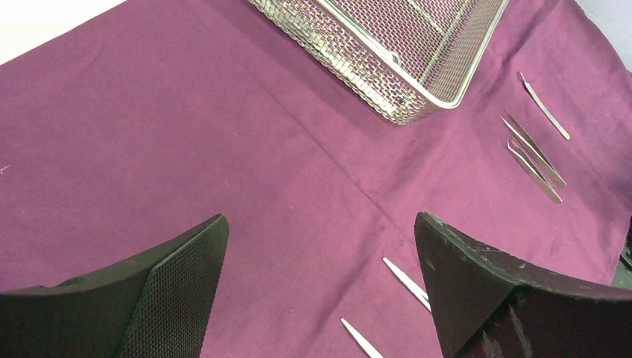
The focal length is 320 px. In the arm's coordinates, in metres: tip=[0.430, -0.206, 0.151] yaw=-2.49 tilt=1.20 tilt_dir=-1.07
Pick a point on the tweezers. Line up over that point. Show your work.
Tweezers: at (521, 134)
Where the gripper would land: (266, 247)
Offset right in the picture: about 0.335 m
Offset up in the picture: about 0.159 m
Picture right, in the arm's axes = (cos(yaw), sin(yaw)) = (cos(-2.49), sin(-2.49)) = (-0.795, -0.606)
Picture up, in the arm's axes = (-sin(yaw), cos(yaw)) = (0.606, -0.795)
Move = offset right * picture right + offset up * picture up = 0.335 * (-0.795, -0.606) + 0.159 * (0.606, -0.795) = (-0.170, -0.329) m
Goal = tip + move = (0.430, -0.206) + (-0.170, -0.329) = (0.260, -0.535) m
Length of the move = sqrt((-0.170)^2 + (-0.329)^2) = 0.370 m
Lined up already (within 0.02 m)? 0.370 >= 0.02, so no
